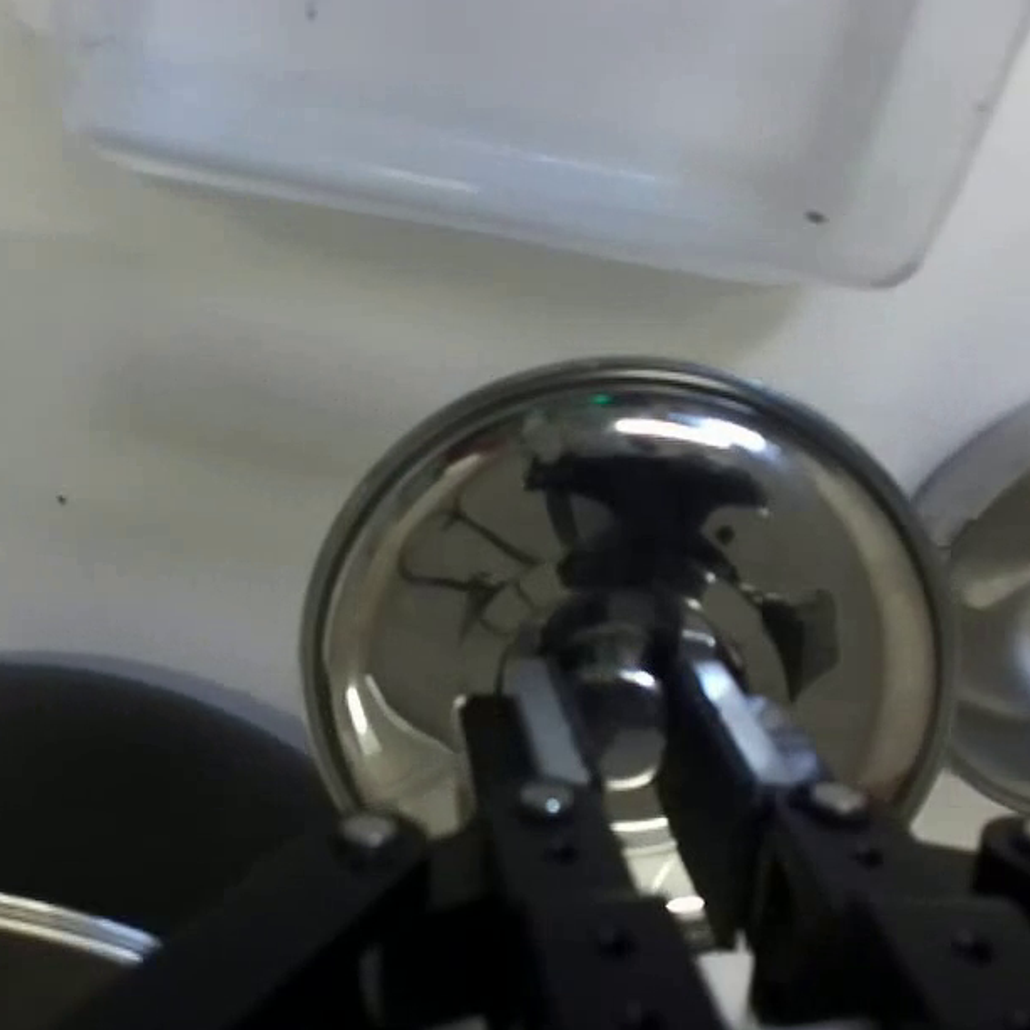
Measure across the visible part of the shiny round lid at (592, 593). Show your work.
Physical span ≈ 9.4 cm
Endpoints: (306, 605), (939, 580)
Span in the image = √((939 - 306)² + (605 - 580)²) = 633 px
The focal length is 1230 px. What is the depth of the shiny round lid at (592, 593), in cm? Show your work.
Depth = focal length × physical span / span in the image = 1230 × 9.4 / 633 = 18.3 cm
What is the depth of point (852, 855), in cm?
11.9
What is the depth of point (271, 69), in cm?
24.8
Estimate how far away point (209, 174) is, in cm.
24.8
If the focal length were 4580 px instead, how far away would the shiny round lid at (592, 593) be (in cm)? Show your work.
Depth = focal length × physical span / span in the image = 4580 × 9.4 / 633 = 68.0 cm
